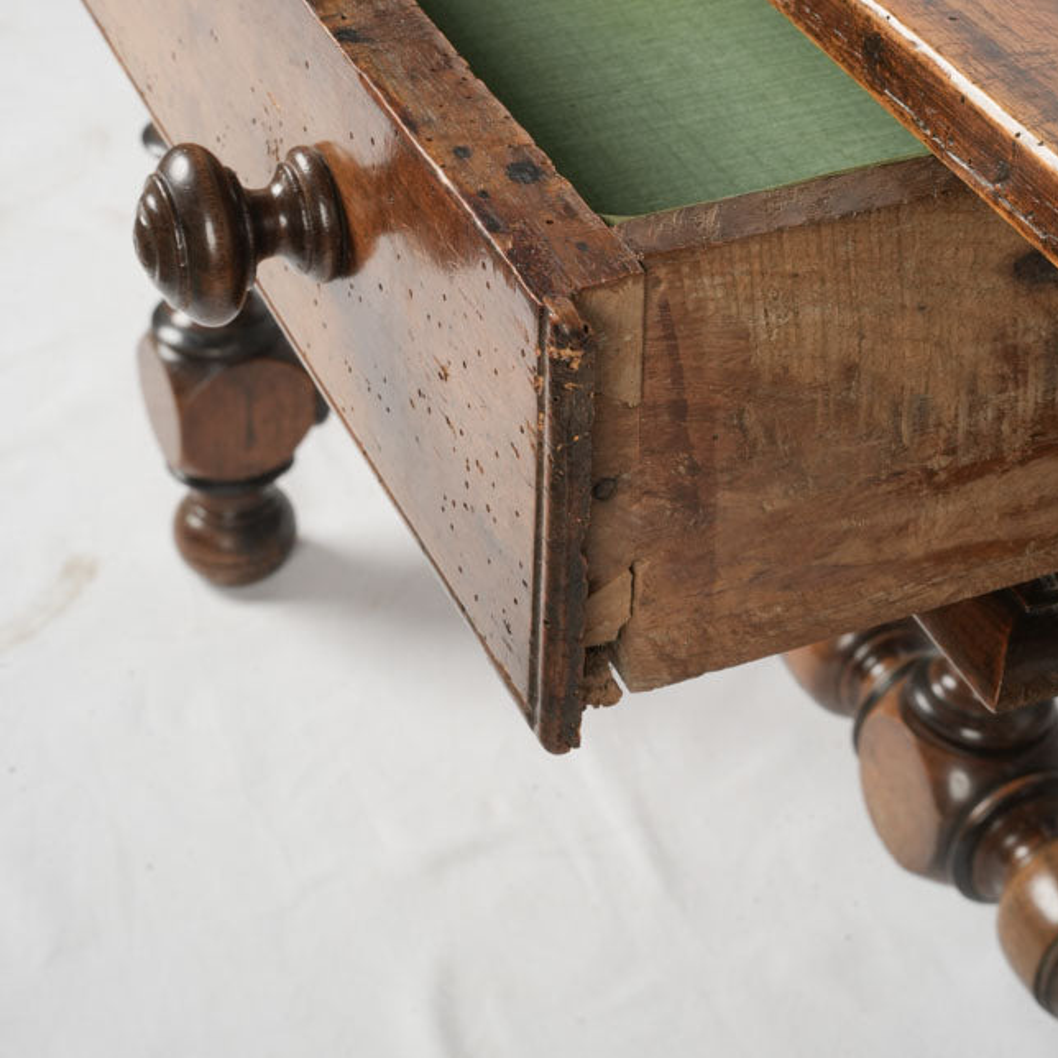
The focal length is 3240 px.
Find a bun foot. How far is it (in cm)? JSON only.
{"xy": [234, 531], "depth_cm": 145.5}
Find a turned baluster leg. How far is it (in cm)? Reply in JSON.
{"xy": [227, 432], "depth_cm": 140.4}
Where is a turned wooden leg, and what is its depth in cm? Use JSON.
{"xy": [984, 812], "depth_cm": 126.9}
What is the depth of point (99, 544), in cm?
149.0
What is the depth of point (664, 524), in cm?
86.9
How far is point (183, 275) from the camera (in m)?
0.91
